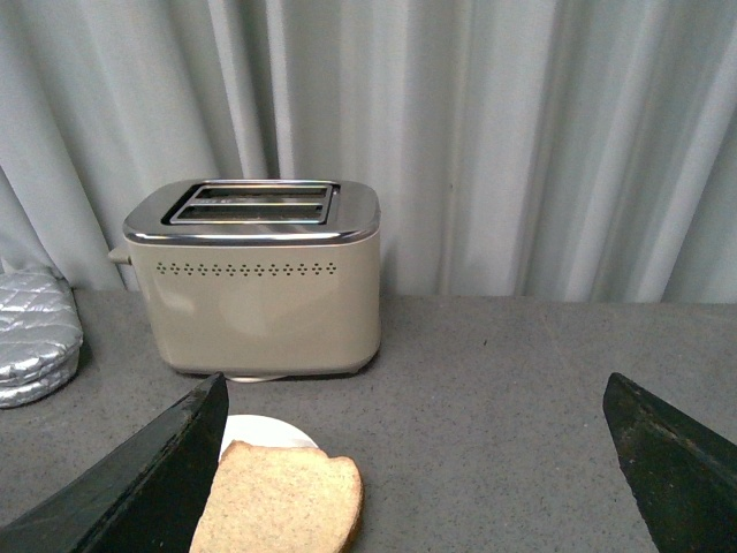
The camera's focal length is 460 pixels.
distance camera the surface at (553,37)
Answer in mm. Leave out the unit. 483
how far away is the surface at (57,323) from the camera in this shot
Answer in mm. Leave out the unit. 529
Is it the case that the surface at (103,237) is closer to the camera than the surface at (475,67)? Nope
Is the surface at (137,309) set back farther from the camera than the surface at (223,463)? Yep
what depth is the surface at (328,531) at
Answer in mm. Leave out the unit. 327
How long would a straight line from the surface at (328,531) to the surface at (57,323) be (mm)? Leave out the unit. 413
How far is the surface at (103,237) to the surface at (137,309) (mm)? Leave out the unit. 119
